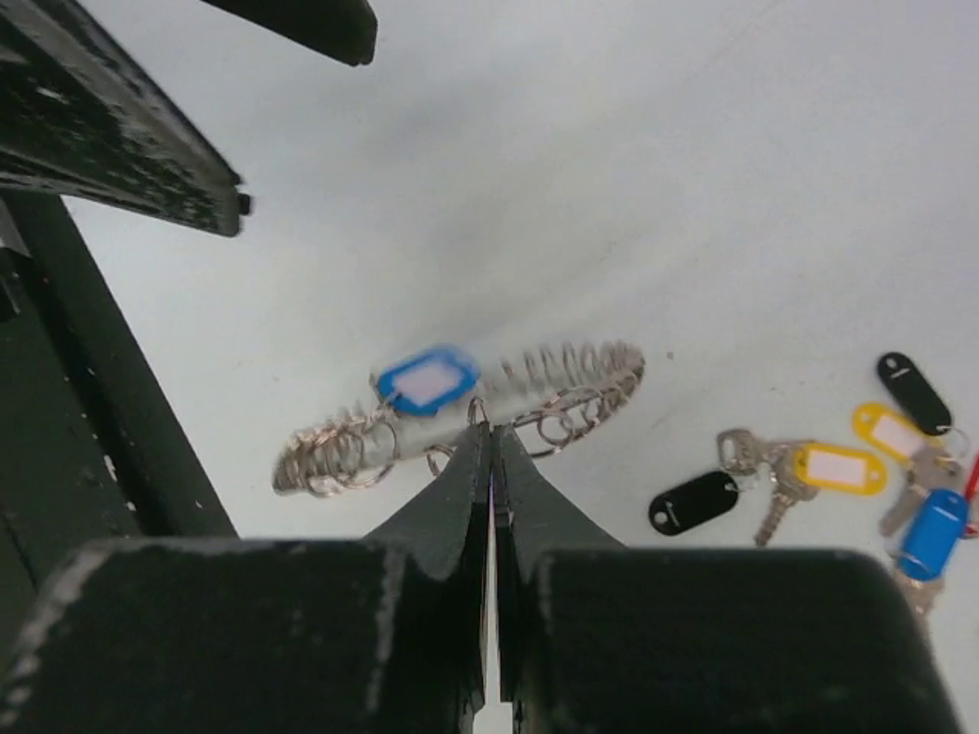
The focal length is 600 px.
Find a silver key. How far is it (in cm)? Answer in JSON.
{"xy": [793, 490], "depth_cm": 30.8}
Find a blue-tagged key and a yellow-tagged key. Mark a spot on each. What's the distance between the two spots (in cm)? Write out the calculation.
Blue-tagged key: pixel (933, 535), depth ≈ 29.3 cm
Yellow-tagged key: pixel (831, 467), depth ≈ 30.7 cm
Difference across the image ≈ 5.4 cm
Depth difference = 30.7 − 29.3 = 1.4 cm
Straight-line distance = √(difference across the image² + depth difference²) = √(5.4² + 1.4²) = 5.6 cm
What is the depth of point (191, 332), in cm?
33.7
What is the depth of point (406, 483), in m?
0.317
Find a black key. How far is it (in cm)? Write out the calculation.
Pixel: (709, 496)
Edges: (650, 522), (734, 485)
Size in the image = √((734 − 650)² + (522 − 485)²) = 92 px
Real size ≈ 4.7 cm
Distance = focal length × real size / size in the image = 600 × 4.7 / 92 = 30.7 cm
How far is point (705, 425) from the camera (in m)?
0.317
